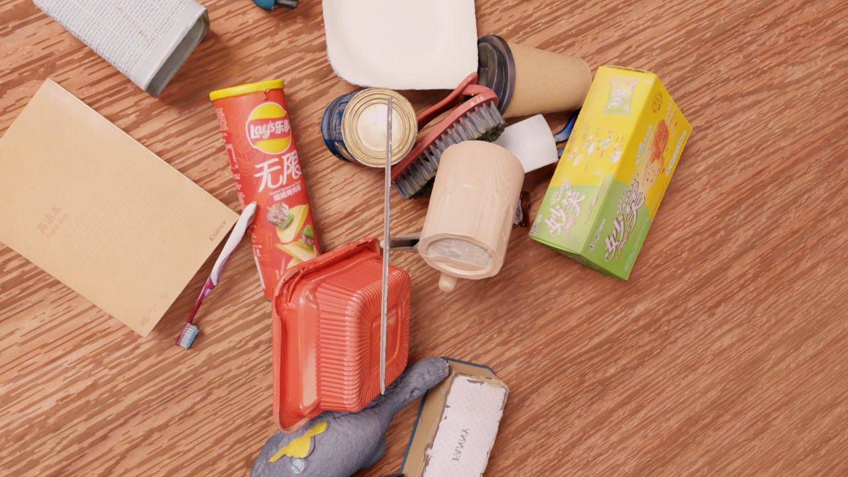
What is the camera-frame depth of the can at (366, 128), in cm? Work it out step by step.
Edges: (321, 128), (417, 128)
Actual span across the view ≈ 9.7 cm
Span in pixels = 417 − 321 = 96 px
Focal length ≈ 610 px
Distance = focal length × actual span / span in pixels = 610 × 9.7 / 96 = 61.6 cm
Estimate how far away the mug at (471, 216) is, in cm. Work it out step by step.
Edges: (487, 142), (449, 292)
Actual span across the view ≈ 14.9 cm
Span in pixels = √((487 − 449)² + (292 − 142)²) = 155 px
Distance = focal length × actual span / span in pixels = 610 × 14.9 / 155 = 58.6 cm
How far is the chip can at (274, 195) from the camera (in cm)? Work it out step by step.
Edges: (212, 91), (270, 301)
Actual span across the view ≈ 21.9 cm
Span in pixels = √((270 − 212)² + (301 − 91)²) = 218 px
Distance = focal length × actual span / span in pixels = 610 × 21.9 / 218 = 61.3 cm
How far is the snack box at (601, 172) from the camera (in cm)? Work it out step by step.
Edges: (655, 74), (576, 261)
Actual span across the view ≈ 23.6 cm
Span in pixels = √((655 − 576)² + (261 − 74)²) = 203 px
Distance = focal length × actual span / span in pixels = 610 × 23.6 / 203 = 70.9 cm
